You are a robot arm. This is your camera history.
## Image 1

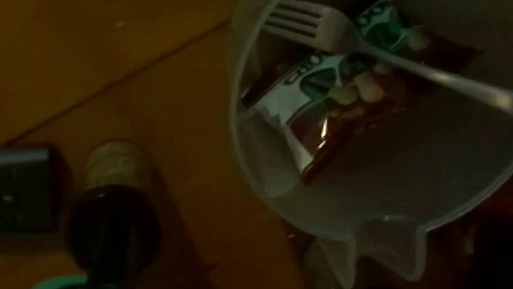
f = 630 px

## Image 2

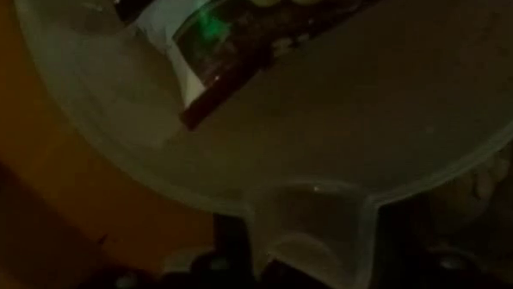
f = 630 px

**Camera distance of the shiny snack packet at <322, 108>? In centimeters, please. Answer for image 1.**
32.8 cm

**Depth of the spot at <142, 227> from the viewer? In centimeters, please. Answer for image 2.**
35.6 cm

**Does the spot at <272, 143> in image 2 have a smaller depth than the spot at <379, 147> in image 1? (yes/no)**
yes

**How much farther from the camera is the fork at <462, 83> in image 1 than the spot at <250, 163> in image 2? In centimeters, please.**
9.8 cm

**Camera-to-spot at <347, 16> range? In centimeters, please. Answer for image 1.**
33.9 cm

